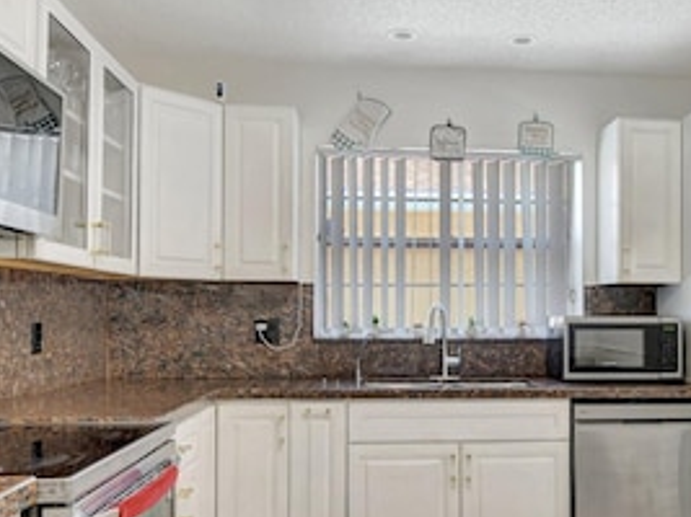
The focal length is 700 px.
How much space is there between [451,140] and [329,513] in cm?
183

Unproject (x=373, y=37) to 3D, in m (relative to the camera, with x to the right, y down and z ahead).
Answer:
(0.16, -0.99, 3.32)

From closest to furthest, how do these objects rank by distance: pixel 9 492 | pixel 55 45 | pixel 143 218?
pixel 9 492, pixel 55 45, pixel 143 218

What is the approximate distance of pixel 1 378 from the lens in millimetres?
2613

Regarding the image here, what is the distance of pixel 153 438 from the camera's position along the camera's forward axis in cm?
191

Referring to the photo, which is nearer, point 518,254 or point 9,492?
point 9,492

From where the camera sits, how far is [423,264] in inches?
144

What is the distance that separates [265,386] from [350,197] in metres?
1.10

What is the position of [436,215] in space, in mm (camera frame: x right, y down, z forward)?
(498, -213, 3684)

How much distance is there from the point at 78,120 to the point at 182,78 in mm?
1201

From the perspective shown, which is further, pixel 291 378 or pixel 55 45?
pixel 291 378

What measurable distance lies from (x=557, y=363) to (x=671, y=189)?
1022 millimetres

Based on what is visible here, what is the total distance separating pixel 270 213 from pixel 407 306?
2.77 feet

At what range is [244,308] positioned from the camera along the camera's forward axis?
3.65 meters

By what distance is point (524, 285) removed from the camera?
3.62 m

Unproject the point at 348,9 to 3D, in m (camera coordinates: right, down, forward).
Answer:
(0.04, -1.02, 3.04)

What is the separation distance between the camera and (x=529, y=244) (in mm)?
3648

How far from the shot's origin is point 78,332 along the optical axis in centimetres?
330

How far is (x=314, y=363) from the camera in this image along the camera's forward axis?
3.60m

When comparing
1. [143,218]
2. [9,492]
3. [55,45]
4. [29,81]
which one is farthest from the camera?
[143,218]

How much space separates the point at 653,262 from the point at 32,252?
2.62 m

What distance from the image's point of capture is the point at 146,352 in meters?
3.62

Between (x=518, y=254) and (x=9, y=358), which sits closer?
(x=9, y=358)
